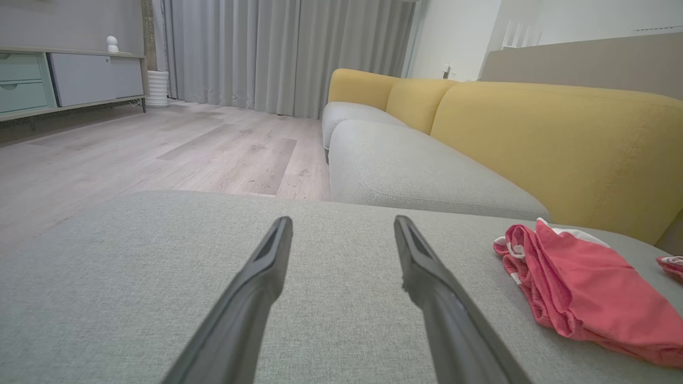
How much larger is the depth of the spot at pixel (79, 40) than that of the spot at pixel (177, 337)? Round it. ~1.74 m.
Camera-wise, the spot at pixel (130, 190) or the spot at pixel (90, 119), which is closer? The spot at pixel (130, 190).
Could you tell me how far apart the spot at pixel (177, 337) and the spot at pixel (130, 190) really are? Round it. ~1.21 m.
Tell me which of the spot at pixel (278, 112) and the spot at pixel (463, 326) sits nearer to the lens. The spot at pixel (463, 326).
